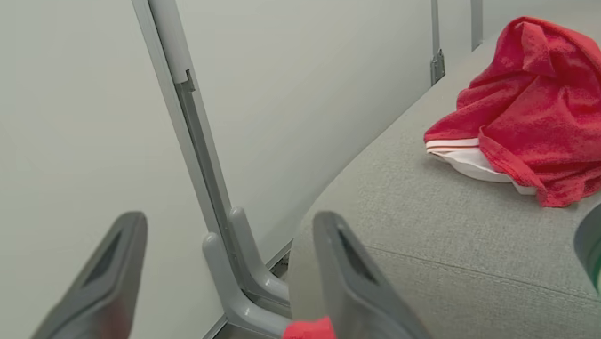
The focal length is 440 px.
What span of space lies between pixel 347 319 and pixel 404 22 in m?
1.349

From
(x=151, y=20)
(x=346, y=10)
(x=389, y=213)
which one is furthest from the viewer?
(x=346, y=10)

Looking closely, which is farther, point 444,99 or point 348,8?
point 348,8

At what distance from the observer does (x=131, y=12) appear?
21.83 inches

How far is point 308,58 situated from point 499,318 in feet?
2.172

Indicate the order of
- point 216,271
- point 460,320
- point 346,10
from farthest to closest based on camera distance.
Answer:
point 346,10
point 216,271
point 460,320

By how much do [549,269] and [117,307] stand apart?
386 mm

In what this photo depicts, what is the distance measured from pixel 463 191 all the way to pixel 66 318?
1.478ft

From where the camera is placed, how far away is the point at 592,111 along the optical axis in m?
0.418

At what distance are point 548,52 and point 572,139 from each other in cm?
8.1

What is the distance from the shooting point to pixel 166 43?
61.7 centimetres

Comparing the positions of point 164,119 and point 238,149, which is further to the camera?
point 238,149

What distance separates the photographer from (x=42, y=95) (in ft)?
1.518

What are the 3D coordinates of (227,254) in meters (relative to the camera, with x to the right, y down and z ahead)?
(-0.133, 0.152, 0.768)

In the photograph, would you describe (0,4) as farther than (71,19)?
No

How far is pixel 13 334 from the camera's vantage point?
0.448 m

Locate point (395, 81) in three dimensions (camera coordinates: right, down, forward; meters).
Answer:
(0.265, -0.251, 1.308)

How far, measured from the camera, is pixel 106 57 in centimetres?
52.9

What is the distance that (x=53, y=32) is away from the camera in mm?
470

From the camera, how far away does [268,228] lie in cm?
86.4

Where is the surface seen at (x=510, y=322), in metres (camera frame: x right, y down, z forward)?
(0.174, 0.128, 0.379)

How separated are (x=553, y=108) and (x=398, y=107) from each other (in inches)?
36.99

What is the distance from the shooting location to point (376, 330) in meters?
0.072
